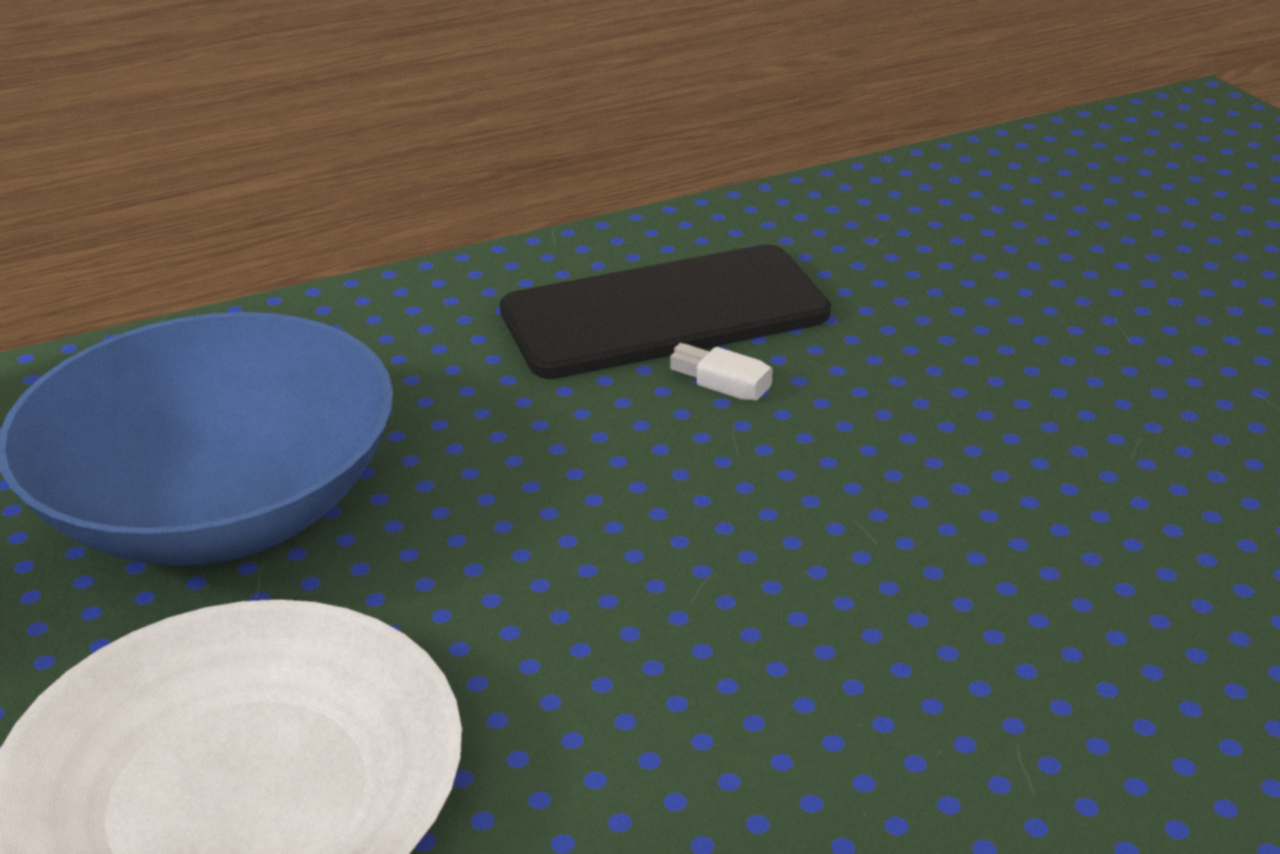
the plug located at <723, 371> or the spot at <183, 651> nearer camera: the spot at <183, 651>
more distant: the spot at <960, 15> or the phone located at <661, 310>: the spot at <960, 15>
real distance the bowl located at <198, 436> to the plug located at <723, 371>: 21.8 cm
the bowl located at <198, 436> depth from viewpoint: 63.5 cm
depth order the spot at <219, 424> vs the spot at <1157, 38> - farther: the spot at <1157, 38>
depth reading for the spot at <127, 483>: 61.2 cm
